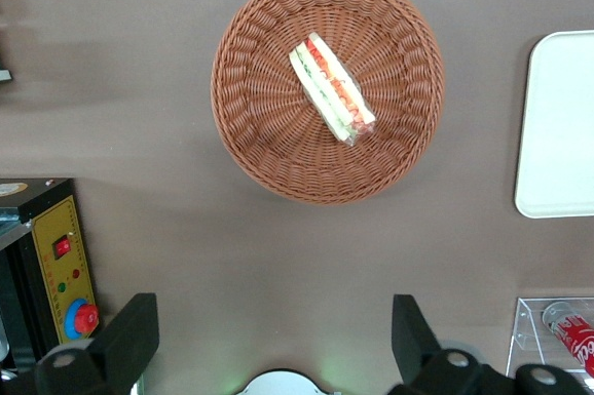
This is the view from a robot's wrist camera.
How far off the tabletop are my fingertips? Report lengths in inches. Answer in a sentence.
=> The tips are 16.6 in up.
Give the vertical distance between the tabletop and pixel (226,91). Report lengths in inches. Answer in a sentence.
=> It's 1.7 in up.
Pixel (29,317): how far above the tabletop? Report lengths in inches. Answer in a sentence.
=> It's 5.5 in up.
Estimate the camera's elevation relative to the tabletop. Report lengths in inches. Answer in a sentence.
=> It's 22.1 in up.
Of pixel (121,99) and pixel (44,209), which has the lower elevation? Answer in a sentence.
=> It's pixel (121,99).
